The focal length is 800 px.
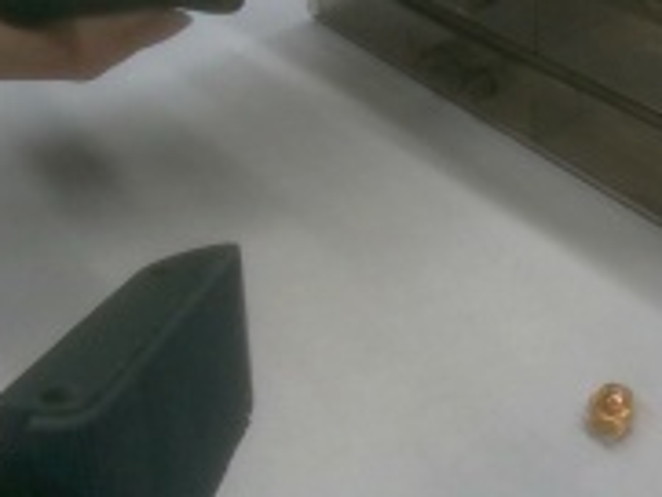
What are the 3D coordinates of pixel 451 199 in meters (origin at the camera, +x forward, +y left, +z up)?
(0.262, -0.041, 0.016)

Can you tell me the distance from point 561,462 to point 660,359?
41mm

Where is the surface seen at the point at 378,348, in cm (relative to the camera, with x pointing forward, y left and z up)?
(22.0, -1.4, -2.8)

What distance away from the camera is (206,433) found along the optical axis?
0.287ft

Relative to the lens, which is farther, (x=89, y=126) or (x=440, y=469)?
(x=89, y=126)

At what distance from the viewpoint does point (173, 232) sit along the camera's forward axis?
0.904ft

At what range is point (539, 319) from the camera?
8.51 inches

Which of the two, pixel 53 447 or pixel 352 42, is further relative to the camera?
pixel 352 42

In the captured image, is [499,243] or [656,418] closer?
[656,418]

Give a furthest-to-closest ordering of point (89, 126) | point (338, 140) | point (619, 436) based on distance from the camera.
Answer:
1. point (89, 126)
2. point (338, 140)
3. point (619, 436)

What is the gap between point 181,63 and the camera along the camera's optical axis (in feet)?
1.202

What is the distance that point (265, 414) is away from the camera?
0.692 ft

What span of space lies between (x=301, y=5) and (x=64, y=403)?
0.351m

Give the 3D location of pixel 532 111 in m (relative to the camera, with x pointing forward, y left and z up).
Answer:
(0.264, -0.069, 0.047)

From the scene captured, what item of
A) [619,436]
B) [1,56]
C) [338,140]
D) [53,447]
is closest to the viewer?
[53,447]

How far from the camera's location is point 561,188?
256 millimetres

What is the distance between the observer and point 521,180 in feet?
0.861

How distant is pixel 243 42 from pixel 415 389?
0.221m

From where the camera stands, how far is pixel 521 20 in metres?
0.248

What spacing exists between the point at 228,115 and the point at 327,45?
6.2 cm

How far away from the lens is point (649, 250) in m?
0.228

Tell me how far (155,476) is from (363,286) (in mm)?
165

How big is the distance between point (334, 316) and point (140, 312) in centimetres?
15.2
